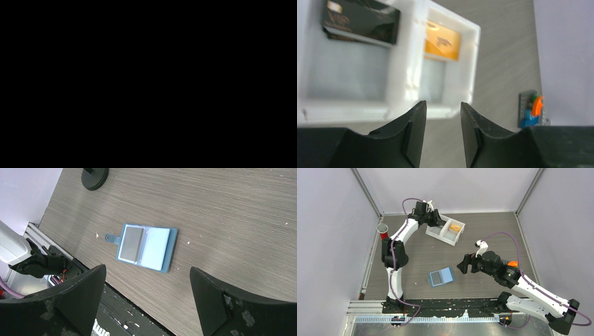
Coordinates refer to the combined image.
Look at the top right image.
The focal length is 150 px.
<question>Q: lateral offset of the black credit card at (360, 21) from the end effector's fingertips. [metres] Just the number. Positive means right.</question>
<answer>-0.108</answer>
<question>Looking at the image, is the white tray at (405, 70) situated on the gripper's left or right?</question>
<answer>left</answer>
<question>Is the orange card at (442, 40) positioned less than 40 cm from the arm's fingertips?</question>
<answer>yes</answer>
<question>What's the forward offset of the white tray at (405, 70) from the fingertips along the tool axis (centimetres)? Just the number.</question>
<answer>6.0</answer>
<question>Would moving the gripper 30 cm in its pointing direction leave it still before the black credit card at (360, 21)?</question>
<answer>no</answer>
